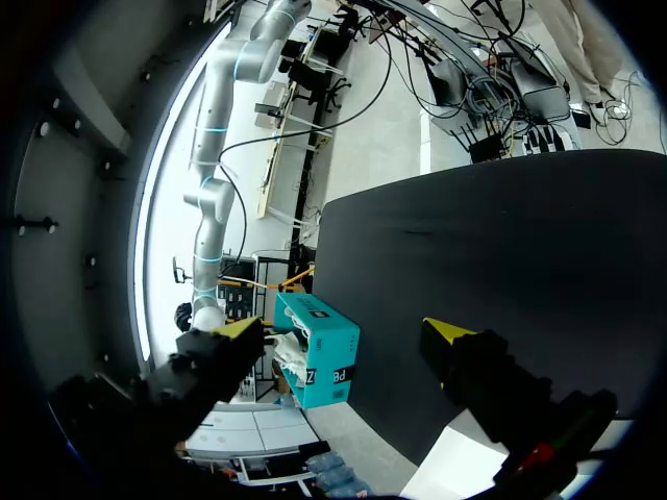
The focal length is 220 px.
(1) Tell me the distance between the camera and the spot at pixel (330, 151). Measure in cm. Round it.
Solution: about 289cm
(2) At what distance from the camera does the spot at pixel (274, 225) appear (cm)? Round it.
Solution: about 331cm
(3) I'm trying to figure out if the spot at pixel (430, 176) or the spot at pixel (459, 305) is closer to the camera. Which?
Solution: the spot at pixel (459, 305)
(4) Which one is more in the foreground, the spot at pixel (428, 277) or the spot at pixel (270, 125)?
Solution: the spot at pixel (428, 277)
